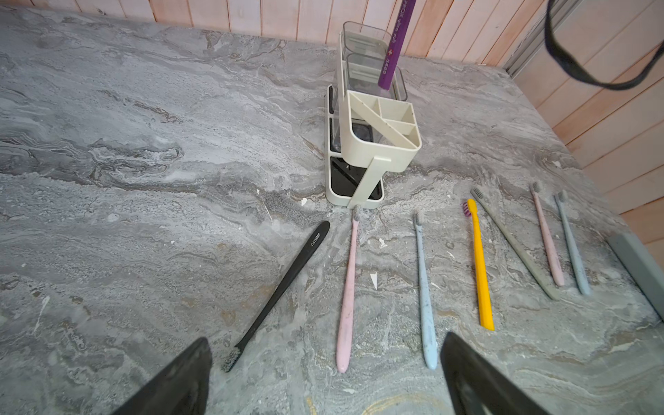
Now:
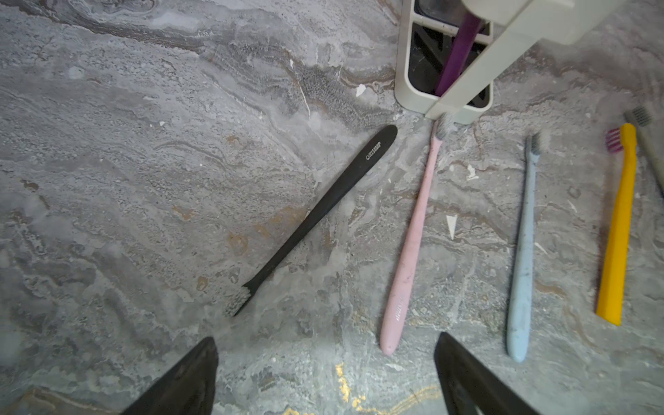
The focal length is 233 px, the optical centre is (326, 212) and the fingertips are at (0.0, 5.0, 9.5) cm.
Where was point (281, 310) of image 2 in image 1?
[262, 361]
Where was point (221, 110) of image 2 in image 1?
[212, 227]
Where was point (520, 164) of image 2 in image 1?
[412, 232]
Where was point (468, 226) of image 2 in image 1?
[385, 279]
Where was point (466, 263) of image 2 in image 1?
[388, 305]
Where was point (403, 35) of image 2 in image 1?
[326, 164]
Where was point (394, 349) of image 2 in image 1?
[345, 372]
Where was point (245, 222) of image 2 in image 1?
[233, 301]
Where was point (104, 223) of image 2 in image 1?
[130, 318]
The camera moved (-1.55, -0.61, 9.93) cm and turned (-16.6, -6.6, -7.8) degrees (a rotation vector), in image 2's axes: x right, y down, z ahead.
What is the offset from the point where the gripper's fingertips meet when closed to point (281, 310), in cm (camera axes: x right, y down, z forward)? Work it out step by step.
Same point in image 1: (262, 361)
Lens distortion: small, but non-square pixels can throw off triangulation
Depth by eye ~ 16.2 cm
Right of the camera ~ -3.1 cm
Down from the camera ~ 6.4 cm
From the fingertips = (right, down, depth) - fingertips = (-3.1, 6.4, 16.2) - (0.0, 5.0, 9.5) = (-3.1, 1.4, 6.7) cm
Would the fingertips close on that exact spot? no
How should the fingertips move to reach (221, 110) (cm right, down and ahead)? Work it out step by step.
Same point in image 1: (212, 227)
Lens distortion: small, but non-square pixels can throw off triangulation
Depth by eye ~ 18.1 cm
Right of the camera ~ -8.2 cm
Down from the camera ~ -7.4 cm
From the fingertips = (right, down, depth) - fingertips = (-8.2, -7.4, 18.1) - (0.0, 5.0, 9.5) = (-8.2, -12.4, 8.6) cm
Would the fingertips close on that exact spot? no
